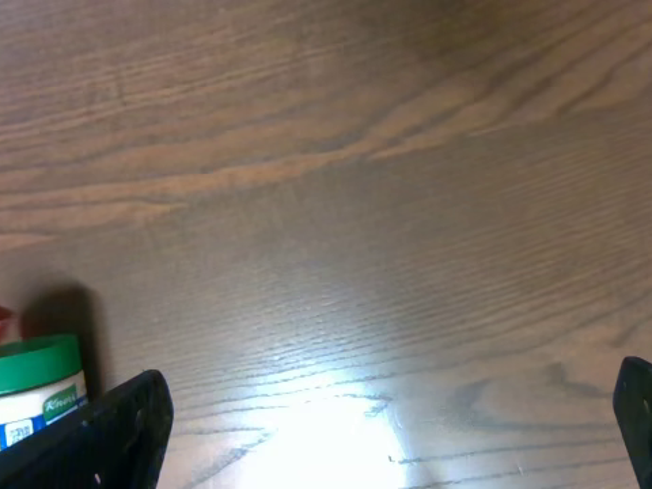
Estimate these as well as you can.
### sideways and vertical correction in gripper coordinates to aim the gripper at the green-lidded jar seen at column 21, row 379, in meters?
Left: 0.229 meters and down: 0.122 meters

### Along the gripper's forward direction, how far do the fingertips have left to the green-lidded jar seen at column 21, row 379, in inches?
5.5 inches

